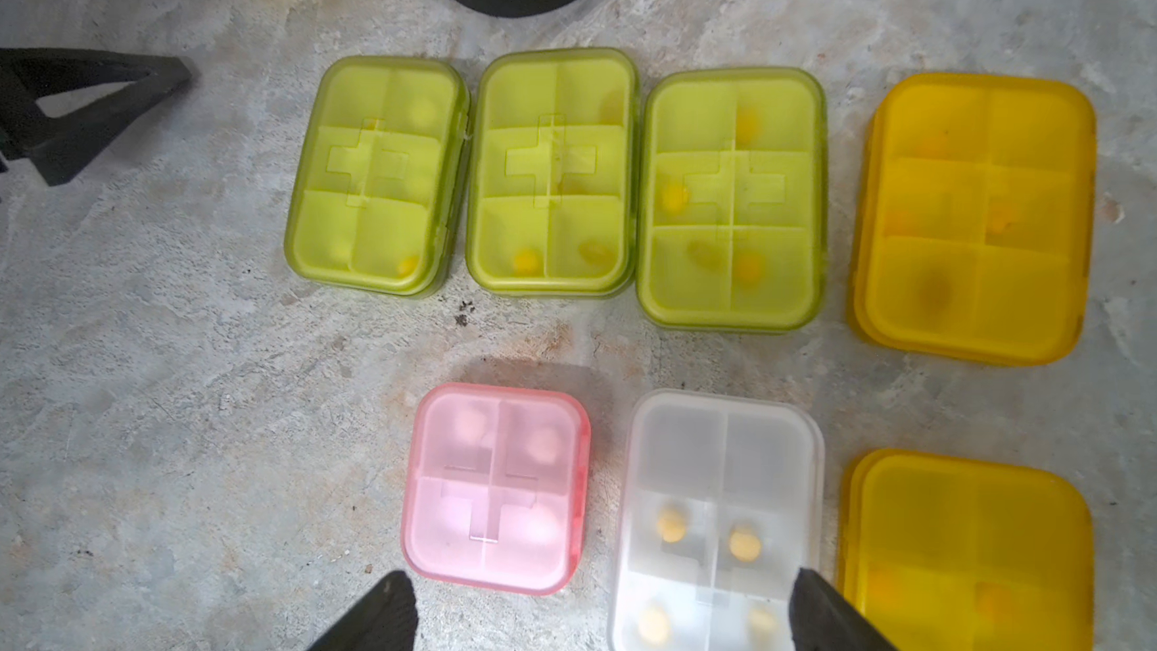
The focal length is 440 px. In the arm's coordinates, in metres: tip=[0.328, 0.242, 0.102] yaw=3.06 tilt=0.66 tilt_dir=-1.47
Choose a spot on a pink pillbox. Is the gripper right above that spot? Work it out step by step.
Pink pillbox: pixel (494, 488)
Going straight down, the gripper lands at: (624, 519)
Gap right in the picture ≈ -0.050 m
Gap up in the picture ≈ 0.010 m
Picture right, in the arm's axes = (cos(yaw), sin(yaw)) = (cos(3.06), sin(3.06)) = (-0.997, 0.082)
Picture up, in the arm's axes = (-sin(yaw), cos(yaw)) = (-0.082, -0.997)
Move = gap right * picture right + gap up * picture up = -0.050 * (-0.997, 0.082) + 0.010 * (-0.082, -0.997) = (0.049, -0.014) m
Goal = tip + move = (0.328, 0.242) + (0.049, -0.014) = (0.377, 0.228) m
Distance to move = sqrt(0.049^2 + (-0.014)^2) = 0.051 m
Lined up (within 0.02 m)? 0.051 >= 0.02, so no
